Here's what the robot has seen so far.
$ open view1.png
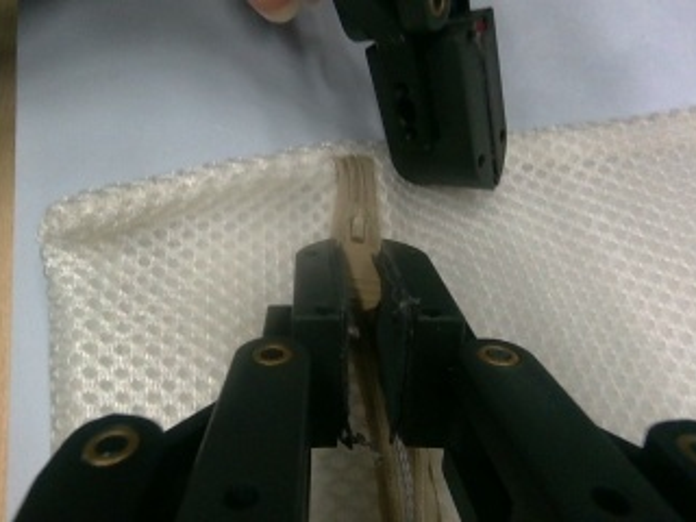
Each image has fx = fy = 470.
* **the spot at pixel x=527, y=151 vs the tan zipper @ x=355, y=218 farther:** spot at pixel x=527, y=151
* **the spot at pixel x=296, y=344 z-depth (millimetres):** 73
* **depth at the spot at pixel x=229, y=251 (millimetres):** 100
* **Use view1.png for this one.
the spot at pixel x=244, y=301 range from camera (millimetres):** 97
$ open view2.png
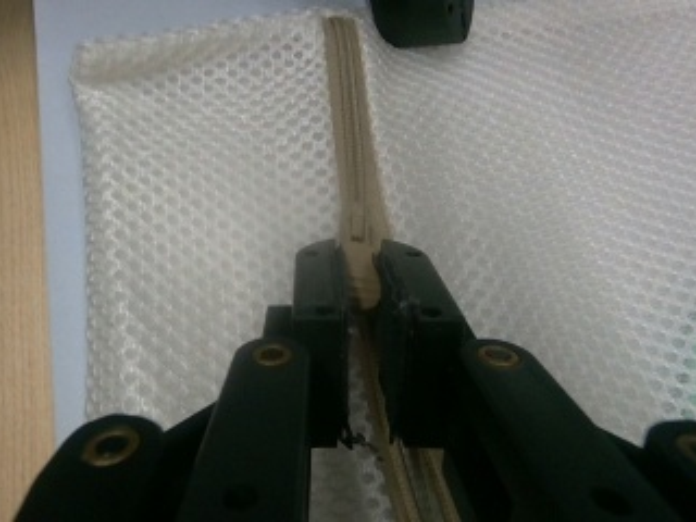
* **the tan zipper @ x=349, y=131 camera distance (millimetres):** 132
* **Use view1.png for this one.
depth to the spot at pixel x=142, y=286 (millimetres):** 112
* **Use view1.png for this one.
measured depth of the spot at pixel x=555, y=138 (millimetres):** 139
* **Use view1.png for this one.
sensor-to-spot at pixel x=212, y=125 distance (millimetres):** 136
